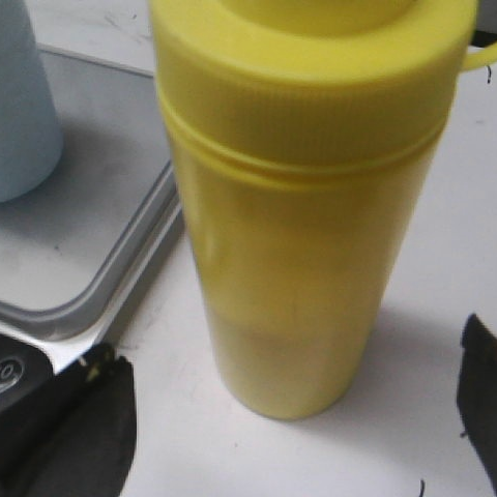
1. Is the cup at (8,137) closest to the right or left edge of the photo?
left
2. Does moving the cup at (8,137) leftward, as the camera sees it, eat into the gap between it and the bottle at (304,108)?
no
